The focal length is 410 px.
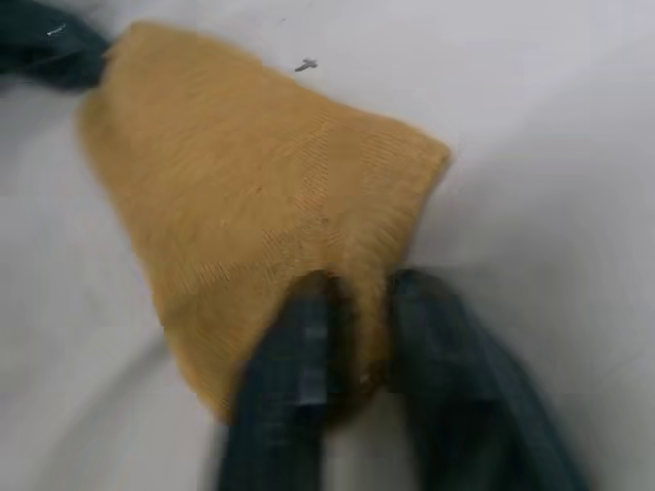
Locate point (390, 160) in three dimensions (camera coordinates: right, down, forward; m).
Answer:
(0.018, -0.022, 0.104)

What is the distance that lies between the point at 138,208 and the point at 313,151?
56 millimetres

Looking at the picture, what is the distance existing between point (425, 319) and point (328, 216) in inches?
1.66

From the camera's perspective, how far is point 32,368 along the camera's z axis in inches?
4.50

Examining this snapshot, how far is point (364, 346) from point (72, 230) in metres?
0.113

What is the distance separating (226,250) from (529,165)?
0.083 metres

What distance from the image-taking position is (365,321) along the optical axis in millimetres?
86

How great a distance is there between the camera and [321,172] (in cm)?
11.0

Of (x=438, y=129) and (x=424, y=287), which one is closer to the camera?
(x=424, y=287)

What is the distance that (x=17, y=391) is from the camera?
0.112 meters

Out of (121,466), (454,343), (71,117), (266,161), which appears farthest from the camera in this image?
(71,117)

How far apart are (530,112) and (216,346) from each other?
10.5 cm

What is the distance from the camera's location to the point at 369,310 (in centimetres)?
8.7

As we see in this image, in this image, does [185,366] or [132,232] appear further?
[132,232]

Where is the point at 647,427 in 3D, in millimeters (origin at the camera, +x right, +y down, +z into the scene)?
(59, 33, 72)

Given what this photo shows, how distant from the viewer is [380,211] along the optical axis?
9.7 centimetres

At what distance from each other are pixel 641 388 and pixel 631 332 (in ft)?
0.035

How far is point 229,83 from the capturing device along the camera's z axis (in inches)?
5.41

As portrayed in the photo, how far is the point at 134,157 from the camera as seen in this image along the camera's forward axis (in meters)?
0.132

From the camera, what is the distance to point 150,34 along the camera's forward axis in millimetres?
158

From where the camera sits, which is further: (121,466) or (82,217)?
(82,217)

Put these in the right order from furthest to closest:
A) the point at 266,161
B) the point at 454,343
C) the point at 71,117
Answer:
1. the point at 71,117
2. the point at 266,161
3. the point at 454,343

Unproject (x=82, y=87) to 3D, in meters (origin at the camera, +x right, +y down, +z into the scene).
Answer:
(-0.104, -0.070, 0.173)
